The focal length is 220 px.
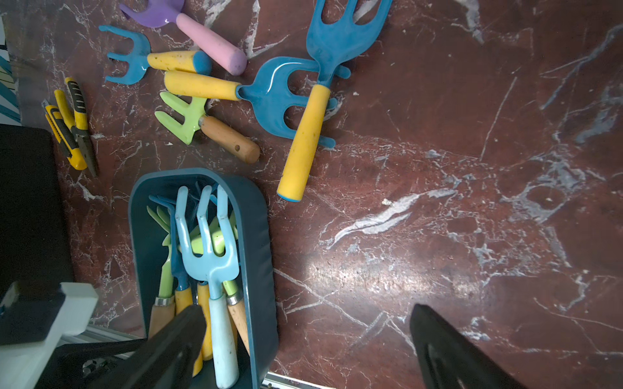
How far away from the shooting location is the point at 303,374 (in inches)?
10.44

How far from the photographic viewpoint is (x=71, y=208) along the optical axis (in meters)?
0.442

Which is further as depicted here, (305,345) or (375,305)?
(305,345)

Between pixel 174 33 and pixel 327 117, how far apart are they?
245 mm

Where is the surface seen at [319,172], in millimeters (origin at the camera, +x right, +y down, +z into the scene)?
(15, -18, 232)

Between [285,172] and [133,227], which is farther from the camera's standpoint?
[133,227]

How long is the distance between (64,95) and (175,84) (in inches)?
12.58

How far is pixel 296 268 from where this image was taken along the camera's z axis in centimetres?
25.4

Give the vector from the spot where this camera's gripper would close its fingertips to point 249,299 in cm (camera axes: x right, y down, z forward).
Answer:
(-5.2, 4.1, 10.4)

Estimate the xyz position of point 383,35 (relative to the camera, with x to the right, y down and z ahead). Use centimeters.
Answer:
(7.0, -13.1, 19.7)

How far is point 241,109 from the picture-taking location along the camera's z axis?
263 mm

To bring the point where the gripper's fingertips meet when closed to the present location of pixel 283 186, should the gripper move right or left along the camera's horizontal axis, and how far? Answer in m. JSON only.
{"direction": "left", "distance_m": 0.022}

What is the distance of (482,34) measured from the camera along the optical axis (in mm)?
170

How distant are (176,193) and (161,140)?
9.8 cm

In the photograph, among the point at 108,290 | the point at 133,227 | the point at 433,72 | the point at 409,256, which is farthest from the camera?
the point at 108,290

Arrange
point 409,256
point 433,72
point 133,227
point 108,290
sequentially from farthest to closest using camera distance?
point 108,290
point 133,227
point 409,256
point 433,72

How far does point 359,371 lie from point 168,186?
29.5 cm

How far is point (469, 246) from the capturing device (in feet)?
0.612

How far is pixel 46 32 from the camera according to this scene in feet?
1.356

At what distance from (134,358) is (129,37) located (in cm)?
41.6

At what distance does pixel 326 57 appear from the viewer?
0.203 m

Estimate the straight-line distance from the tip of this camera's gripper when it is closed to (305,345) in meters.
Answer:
0.204

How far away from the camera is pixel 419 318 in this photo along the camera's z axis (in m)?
0.091

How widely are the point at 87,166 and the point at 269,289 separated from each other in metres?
0.416

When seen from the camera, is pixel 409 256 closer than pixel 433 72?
No

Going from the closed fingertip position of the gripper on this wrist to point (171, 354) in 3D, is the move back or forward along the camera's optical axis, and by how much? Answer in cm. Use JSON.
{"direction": "back", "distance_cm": 2.1}

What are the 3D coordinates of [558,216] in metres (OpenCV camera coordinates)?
(0.189, 0.018, 0.163)
